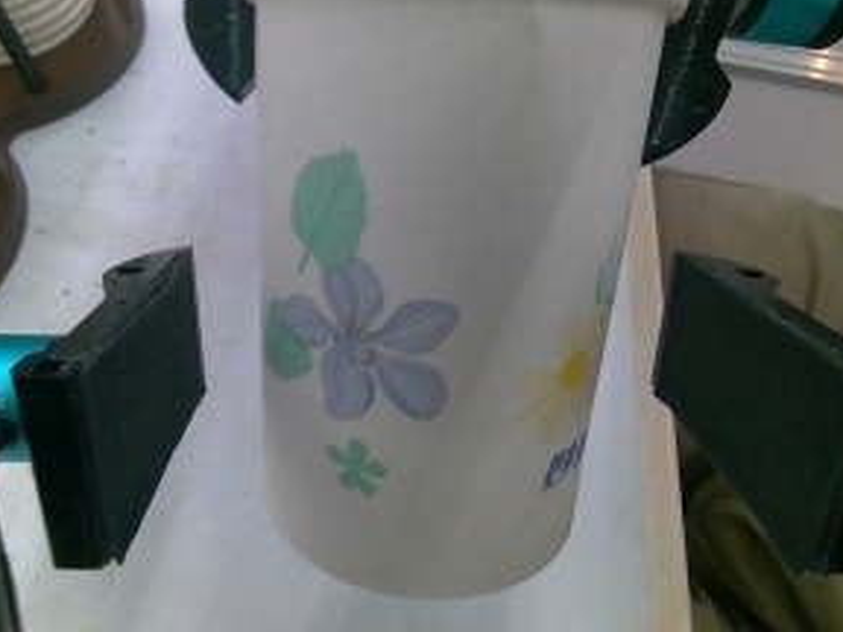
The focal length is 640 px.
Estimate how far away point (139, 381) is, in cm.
7.9
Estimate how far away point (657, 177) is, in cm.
33.6
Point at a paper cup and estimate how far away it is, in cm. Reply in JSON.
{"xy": [455, 68], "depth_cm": 5.6}
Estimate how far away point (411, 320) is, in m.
0.066
